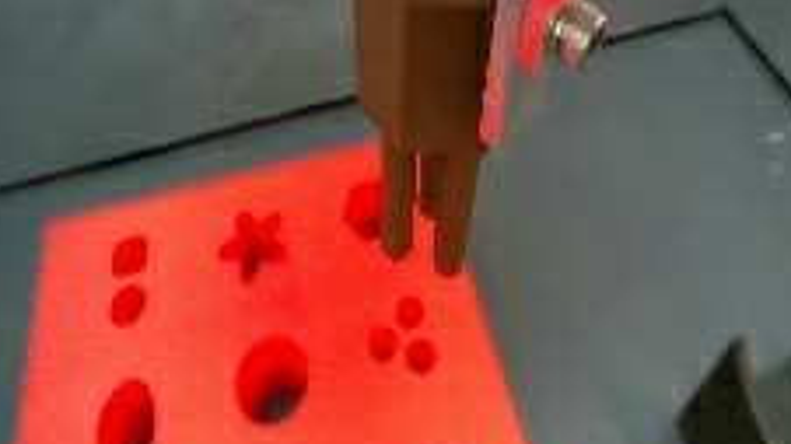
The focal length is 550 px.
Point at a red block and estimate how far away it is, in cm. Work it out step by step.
Location: (236, 400)
Opposite edges: (29, 377), (502, 377)
Size in the image = 502 − 29 = 473 px
True size ≈ 23.4 cm
Distance from the camera = focal length × true size / size in the image = 550 × 23.4 / 473 = 27.2 cm
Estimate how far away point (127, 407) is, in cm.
27.4
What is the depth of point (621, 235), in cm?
38.7
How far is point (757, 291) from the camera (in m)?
0.367
